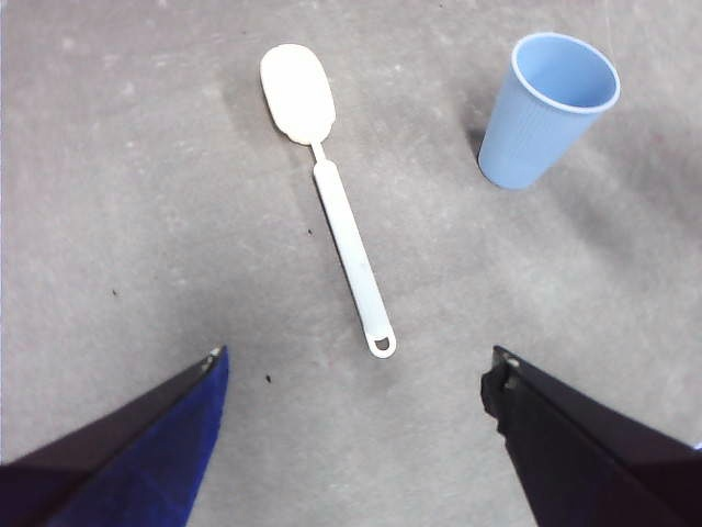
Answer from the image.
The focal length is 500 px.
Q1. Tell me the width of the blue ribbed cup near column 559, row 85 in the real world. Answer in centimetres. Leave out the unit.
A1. 7.4

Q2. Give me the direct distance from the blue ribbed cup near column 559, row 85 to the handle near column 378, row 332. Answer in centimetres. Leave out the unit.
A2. 24.9

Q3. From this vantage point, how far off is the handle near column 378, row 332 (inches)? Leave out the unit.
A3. 14.1

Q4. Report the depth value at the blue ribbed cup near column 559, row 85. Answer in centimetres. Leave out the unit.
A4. 40.7

